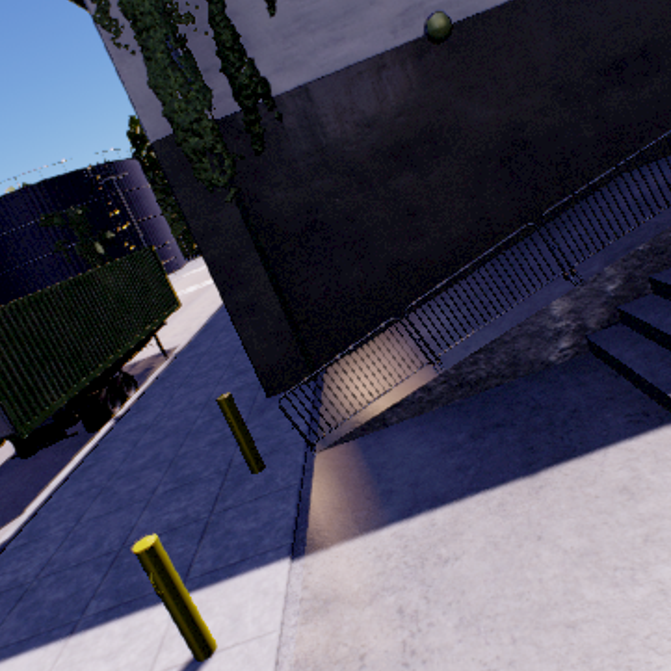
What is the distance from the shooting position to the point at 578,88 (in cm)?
1017

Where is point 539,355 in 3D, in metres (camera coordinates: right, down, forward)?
(2.79, 0.27, 7.89)

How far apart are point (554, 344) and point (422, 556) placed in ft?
12.3

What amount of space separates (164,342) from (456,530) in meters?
19.9

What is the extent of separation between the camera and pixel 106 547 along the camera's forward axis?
26.8ft

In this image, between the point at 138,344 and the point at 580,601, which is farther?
the point at 138,344

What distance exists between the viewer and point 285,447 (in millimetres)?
8887

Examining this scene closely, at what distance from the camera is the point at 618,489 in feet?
16.9

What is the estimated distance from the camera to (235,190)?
10180 mm

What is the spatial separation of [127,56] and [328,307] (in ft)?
17.6

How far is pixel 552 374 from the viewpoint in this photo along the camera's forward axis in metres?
7.69

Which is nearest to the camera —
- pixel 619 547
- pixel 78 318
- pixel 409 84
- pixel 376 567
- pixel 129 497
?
pixel 619 547

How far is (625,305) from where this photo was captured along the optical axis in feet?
24.9

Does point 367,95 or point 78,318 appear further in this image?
point 78,318

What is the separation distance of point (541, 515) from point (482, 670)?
1.60m

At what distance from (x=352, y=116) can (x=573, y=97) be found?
3.94 m

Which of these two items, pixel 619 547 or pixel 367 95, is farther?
pixel 367 95

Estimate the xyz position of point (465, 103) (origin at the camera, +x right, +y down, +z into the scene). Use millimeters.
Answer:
(2324, -4115, 10291)

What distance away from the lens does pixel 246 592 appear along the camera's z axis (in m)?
5.97

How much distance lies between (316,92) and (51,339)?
8.22 m

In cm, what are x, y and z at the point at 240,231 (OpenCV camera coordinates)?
(-163, -184, 1051)

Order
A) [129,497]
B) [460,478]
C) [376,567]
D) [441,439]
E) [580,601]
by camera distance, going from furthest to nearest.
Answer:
[129,497] → [441,439] → [460,478] → [376,567] → [580,601]

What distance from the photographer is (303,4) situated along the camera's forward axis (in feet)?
32.6
